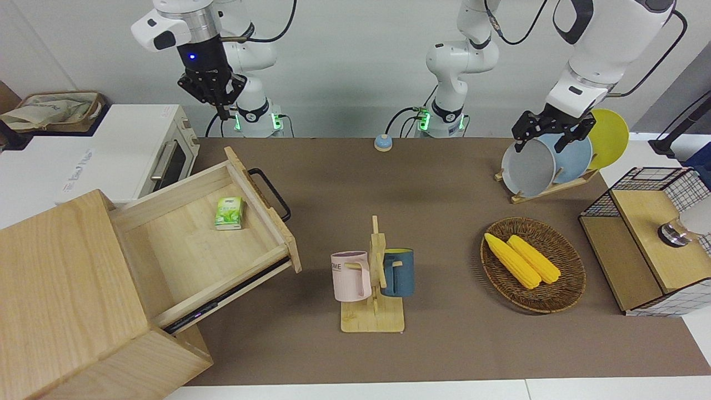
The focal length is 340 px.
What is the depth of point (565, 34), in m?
0.59
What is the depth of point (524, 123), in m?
0.70
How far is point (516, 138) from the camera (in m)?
0.72
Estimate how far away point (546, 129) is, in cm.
69.6
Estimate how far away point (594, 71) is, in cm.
56.2
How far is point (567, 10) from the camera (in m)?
0.58
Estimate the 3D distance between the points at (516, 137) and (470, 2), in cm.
52.9
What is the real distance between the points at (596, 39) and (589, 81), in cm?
6.7
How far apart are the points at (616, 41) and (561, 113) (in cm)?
15.0
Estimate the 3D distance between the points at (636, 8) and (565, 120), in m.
0.21
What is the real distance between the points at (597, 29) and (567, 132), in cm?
22.4
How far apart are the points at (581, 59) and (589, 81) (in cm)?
4.0
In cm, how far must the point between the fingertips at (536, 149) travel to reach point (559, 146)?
4.5
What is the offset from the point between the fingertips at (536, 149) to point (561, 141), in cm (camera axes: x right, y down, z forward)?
4.4, -1.6, -1.9
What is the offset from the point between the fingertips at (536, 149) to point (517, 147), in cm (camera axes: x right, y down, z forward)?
-5.2, -0.3, -1.6
